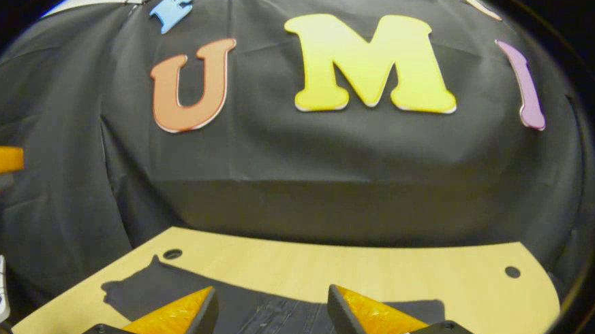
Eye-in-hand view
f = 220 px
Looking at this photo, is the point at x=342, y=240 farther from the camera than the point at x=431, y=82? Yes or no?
Yes.
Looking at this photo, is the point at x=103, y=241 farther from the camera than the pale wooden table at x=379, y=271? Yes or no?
Yes.
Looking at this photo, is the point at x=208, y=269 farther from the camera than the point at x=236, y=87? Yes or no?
No.
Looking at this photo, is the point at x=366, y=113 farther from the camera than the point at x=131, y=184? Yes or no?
No.
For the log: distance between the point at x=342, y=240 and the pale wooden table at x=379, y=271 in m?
0.151 m.
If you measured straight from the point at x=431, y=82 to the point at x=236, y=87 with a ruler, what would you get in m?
0.458 m.
